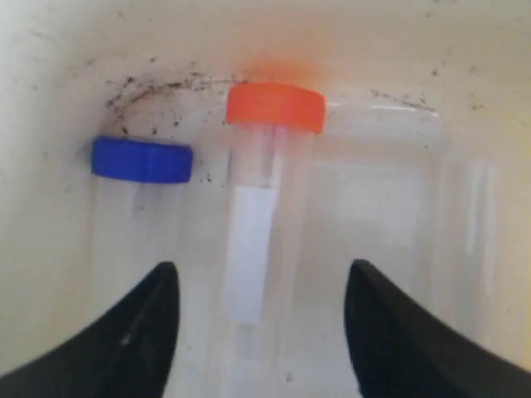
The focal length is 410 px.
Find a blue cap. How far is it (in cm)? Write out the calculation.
Location: (135, 161)
Opposite edges: (92, 155), (191, 167)
Apparent size = √((191 − 92)² + (167 − 155)²) = 100 px
Actual size ≈ 3.7 cm
Distance from the camera = focal length × actual size / apparent size = 410 × 3.7 / 100 = 15.2 cm
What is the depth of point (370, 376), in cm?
8.8
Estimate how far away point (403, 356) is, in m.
0.07
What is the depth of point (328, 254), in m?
0.16
